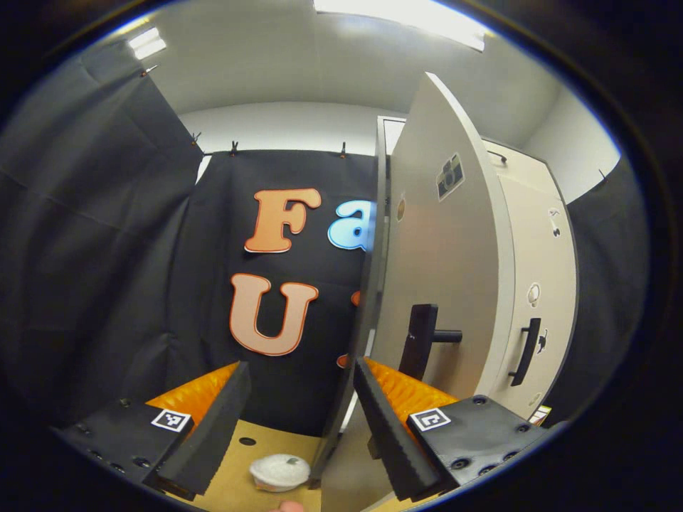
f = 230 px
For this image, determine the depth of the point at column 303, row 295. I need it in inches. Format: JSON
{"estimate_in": 30.8}

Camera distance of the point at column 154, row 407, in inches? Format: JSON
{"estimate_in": 2.0}

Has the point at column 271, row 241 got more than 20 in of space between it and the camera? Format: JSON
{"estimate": true}

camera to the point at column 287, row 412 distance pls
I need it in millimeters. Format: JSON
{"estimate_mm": 693}

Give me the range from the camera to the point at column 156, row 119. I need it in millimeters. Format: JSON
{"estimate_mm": 472}

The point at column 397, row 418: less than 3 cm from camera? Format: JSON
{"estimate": false}

